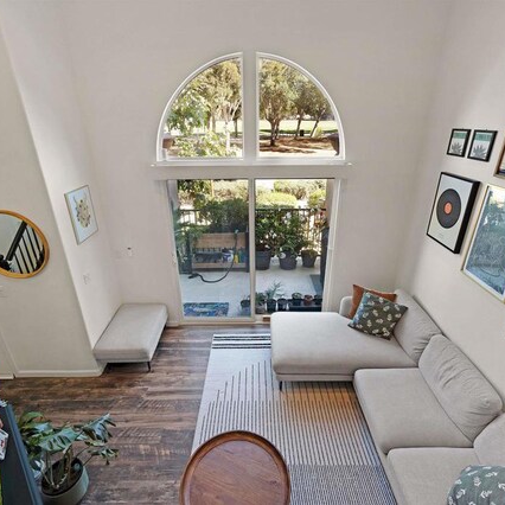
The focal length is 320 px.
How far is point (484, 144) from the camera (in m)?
2.53
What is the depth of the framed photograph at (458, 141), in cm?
279.8
